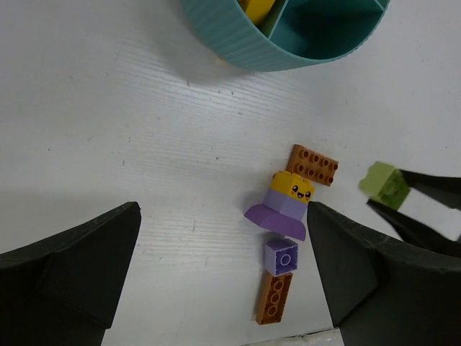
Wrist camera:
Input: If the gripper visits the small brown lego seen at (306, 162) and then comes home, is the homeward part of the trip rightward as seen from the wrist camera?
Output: No.
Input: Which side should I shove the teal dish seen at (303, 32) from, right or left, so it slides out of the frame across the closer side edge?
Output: Left.
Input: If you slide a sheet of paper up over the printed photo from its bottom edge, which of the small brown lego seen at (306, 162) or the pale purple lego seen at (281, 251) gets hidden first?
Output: The pale purple lego.
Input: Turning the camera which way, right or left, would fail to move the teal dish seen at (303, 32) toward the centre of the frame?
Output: Left.
